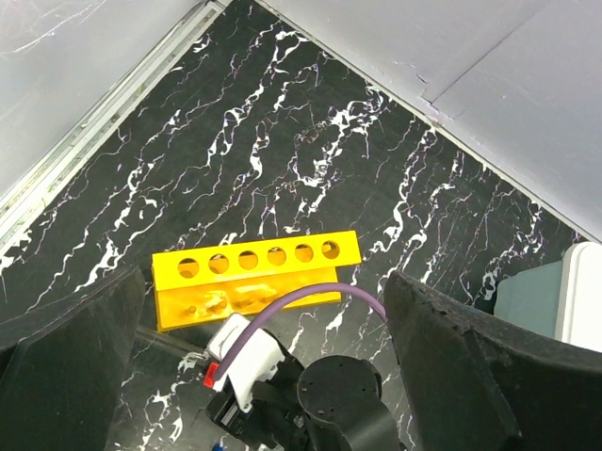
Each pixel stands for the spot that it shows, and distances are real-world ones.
### Straight-line distance, the spot at column 593, row 143 to the spot at column 155, row 19?
Just about 0.640 metres.

### Of the spot at column 593, row 143 and the spot at column 27, row 404, which lies nearer to the camera?
The spot at column 27, row 404 is closest.

### Estimate the distance between the camera and the spot at column 230, row 147.
About 0.560 metres.

### Camera distance of the spot at column 155, row 19?
That's 0.559 metres.

